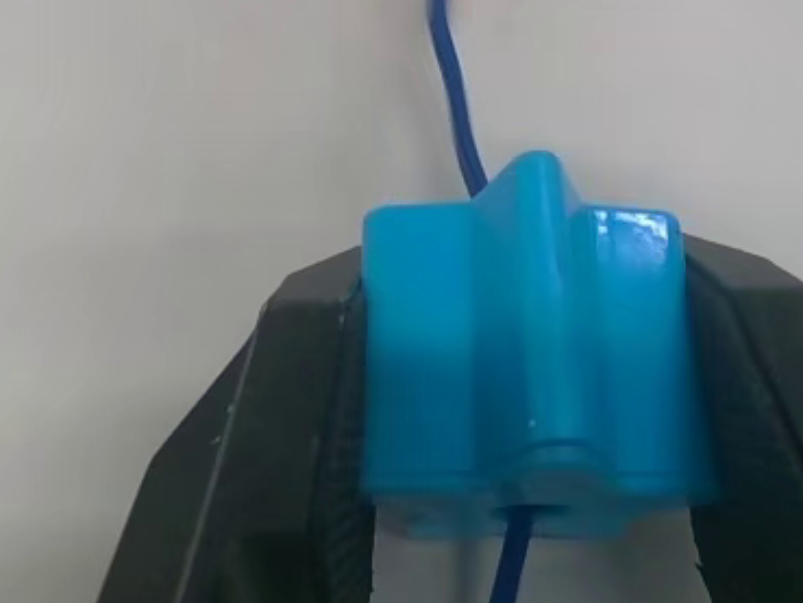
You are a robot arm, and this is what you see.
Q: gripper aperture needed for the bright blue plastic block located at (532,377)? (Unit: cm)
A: 2.9 cm
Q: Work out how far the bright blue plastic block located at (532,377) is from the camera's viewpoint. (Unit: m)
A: 0.070 m
